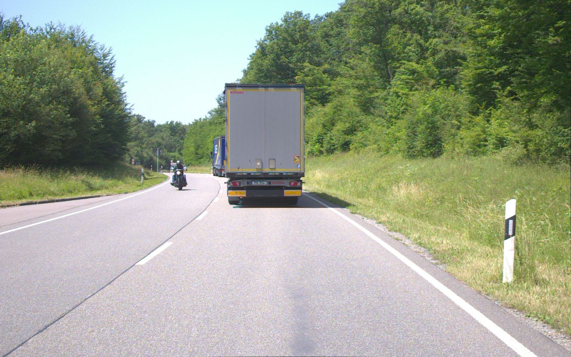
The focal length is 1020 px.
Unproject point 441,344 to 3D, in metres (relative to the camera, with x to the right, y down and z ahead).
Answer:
(1.32, 1.41, 8.55)

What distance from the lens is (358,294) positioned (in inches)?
461

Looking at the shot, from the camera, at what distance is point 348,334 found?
901cm

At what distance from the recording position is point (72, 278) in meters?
13.3

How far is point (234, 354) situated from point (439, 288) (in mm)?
4752

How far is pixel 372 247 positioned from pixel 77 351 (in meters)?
10.2

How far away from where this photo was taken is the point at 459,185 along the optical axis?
37541 mm

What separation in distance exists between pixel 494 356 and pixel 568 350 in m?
0.74

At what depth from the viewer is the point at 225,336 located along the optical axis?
29.1 ft

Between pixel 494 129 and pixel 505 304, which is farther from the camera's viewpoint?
pixel 494 129

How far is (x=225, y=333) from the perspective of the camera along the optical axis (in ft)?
29.6

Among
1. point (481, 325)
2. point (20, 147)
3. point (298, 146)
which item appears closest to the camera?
point (481, 325)

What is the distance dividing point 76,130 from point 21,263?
4461 cm

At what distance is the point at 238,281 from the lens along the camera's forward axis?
12825 millimetres

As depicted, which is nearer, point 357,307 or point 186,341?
point 186,341

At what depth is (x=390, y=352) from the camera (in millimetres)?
8212

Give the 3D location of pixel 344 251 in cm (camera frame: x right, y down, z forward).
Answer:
(103, 129, 1723)

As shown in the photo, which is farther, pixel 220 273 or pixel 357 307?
pixel 220 273

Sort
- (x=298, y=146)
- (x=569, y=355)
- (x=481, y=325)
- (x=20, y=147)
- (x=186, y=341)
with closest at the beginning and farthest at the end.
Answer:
1. (x=569, y=355)
2. (x=186, y=341)
3. (x=481, y=325)
4. (x=298, y=146)
5. (x=20, y=147)

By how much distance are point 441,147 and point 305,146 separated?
88.5 ft

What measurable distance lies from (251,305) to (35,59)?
4824 centimetres

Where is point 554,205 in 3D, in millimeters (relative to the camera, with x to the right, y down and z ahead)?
(6782, 764, 25481)

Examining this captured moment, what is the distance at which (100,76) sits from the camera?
255 ft
